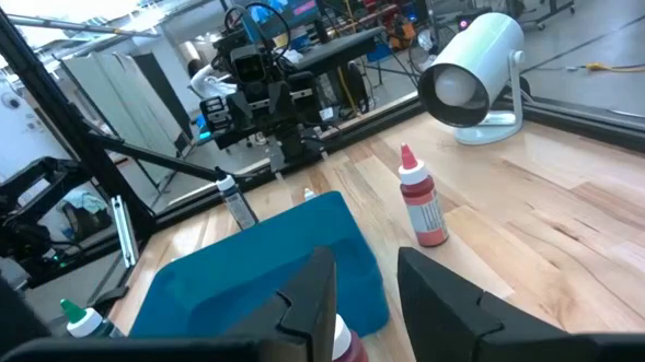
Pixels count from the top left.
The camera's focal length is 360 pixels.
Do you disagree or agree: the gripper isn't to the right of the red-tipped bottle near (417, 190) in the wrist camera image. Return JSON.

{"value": "agree"}

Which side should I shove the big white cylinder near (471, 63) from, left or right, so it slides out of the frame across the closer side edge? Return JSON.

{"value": "left"}

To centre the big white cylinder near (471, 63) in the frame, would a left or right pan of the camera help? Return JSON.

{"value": "right"}

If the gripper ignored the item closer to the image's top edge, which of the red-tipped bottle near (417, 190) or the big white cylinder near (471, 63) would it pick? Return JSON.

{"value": "the red-tipped bottle"}

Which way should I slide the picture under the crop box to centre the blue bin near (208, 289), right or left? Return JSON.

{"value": "right"}

